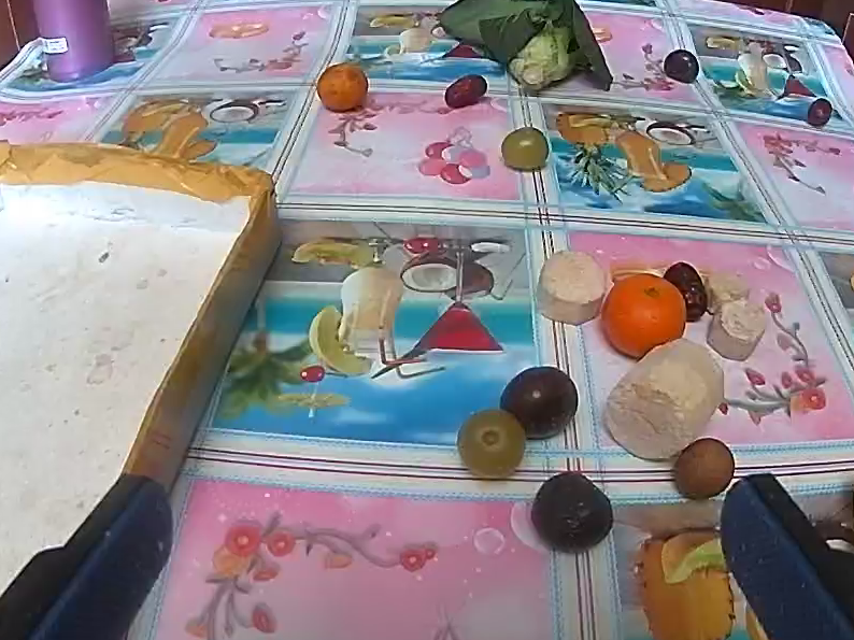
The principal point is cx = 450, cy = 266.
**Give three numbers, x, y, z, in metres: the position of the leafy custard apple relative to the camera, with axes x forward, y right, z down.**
(0.430, 0.067, -0.168)

